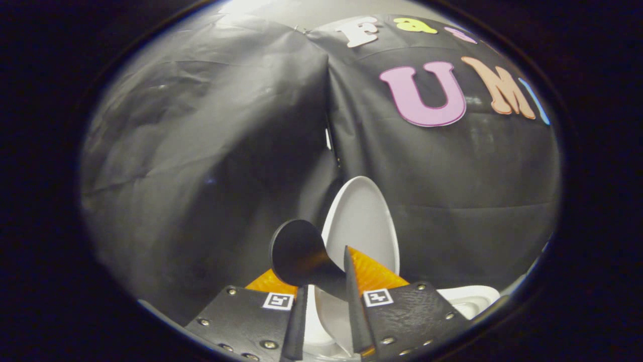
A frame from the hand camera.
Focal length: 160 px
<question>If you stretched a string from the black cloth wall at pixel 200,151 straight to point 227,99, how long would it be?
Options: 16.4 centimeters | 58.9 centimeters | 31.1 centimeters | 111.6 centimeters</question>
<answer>16.4 centimeters</answer>
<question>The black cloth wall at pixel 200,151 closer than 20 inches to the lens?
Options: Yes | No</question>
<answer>Yes</answer>
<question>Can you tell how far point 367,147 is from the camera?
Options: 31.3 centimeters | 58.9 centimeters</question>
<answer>58.9 centimeters</answer>
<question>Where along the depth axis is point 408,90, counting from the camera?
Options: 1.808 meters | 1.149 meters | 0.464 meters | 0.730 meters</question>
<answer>0.464 meters</answer>
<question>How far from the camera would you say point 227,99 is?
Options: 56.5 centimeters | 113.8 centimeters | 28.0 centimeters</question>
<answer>28.0 centimeters</answer>
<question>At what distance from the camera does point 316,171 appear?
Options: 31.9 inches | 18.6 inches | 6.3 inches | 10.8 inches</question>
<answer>18.6 inches</answer>
